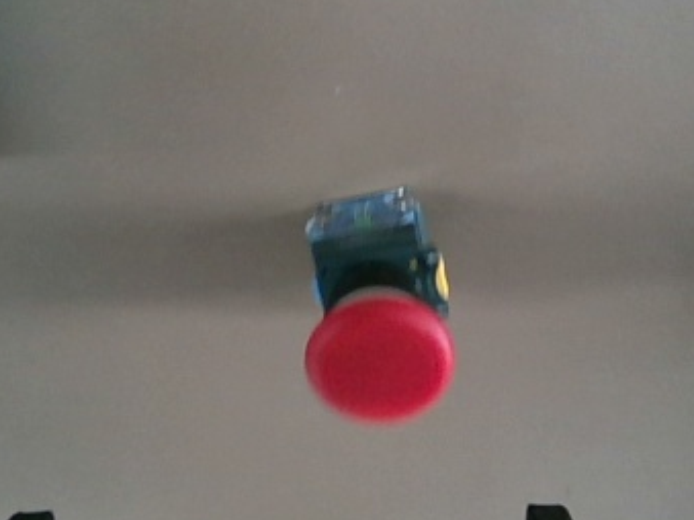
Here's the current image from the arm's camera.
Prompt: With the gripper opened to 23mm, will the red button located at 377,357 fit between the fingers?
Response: no

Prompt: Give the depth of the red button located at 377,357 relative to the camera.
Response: Estimated at 8.0in.

